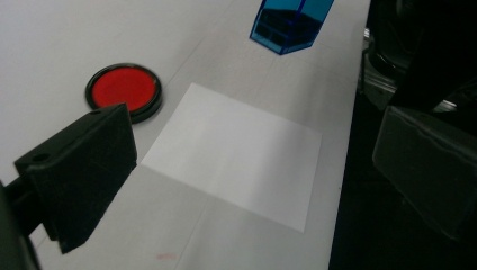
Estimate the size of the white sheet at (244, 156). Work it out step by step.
Physical size ≈ 14.7 cm
Edge pixels: (165, 126), (312, 182)
Size in pixels = √((312 - 165)² + (182 - 126)²) = 157 px
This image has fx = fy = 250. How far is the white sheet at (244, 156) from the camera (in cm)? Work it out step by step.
Distance from the camera = focal length · physical size / size in pixels = 250 · 14.7 / 157 = 23.4 cm
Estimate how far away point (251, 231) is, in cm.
19.5
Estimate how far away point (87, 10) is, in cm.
29.7
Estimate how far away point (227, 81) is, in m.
0.273
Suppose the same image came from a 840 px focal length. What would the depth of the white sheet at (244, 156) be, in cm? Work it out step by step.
Distance from the camera = focal length · physical size / size in pixels = 840 · 14.7 / 157 = 78.6 cm
